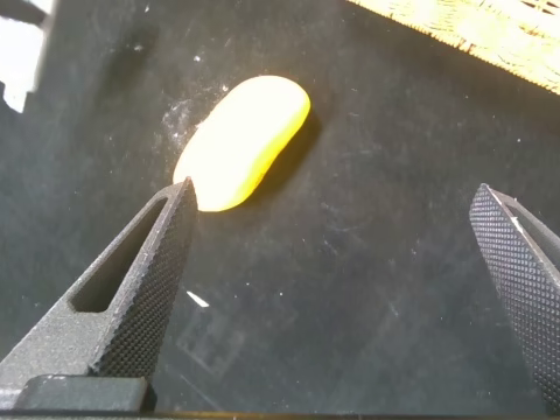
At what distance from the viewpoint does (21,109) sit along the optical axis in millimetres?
396

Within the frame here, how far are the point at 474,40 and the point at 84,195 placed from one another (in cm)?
35.1

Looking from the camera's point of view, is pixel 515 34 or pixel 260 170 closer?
pixel 515 34

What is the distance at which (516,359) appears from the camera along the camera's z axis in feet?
0.796

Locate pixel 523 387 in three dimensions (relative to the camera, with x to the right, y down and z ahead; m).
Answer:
(0.163, 0.120, 0.240)

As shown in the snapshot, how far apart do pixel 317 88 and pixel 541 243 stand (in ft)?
0.761

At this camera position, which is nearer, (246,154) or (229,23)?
(246,154)

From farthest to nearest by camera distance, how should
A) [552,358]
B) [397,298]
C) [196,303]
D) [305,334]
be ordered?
[196,303], [305,334], [397,298], [552,358]

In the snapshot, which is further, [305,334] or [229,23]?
[229,23]

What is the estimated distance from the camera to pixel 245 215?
313 millimetres

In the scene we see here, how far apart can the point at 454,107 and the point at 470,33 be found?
4.9cm

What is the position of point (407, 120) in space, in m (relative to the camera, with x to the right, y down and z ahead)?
(0.094, -0.066, 0.273)

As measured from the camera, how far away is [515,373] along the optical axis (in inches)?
9.54

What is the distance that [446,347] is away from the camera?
25.8 centimetres

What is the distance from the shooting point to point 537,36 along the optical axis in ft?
0.647

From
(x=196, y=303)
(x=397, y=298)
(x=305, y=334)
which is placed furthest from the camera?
(x=196, y=303)

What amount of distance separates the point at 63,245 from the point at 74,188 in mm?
56

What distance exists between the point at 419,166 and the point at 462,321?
11.4 centimetres

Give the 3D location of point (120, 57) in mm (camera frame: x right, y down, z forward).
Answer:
(-147, -141, 361)

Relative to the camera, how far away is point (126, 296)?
3.60 inches

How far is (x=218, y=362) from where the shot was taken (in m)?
0.316

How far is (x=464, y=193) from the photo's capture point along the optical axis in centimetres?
25.8

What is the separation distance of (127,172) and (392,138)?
0.235m
